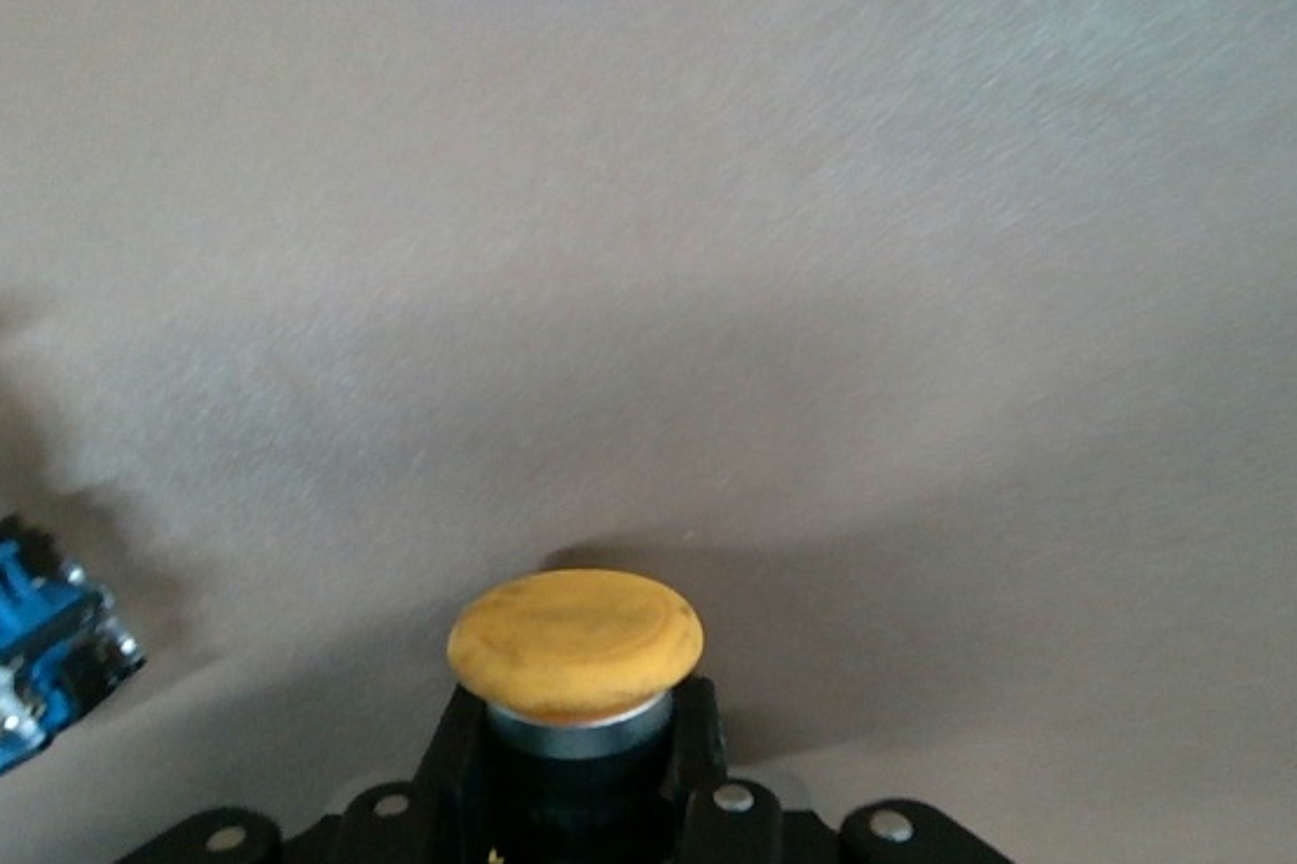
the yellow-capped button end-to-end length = 4 centimetres
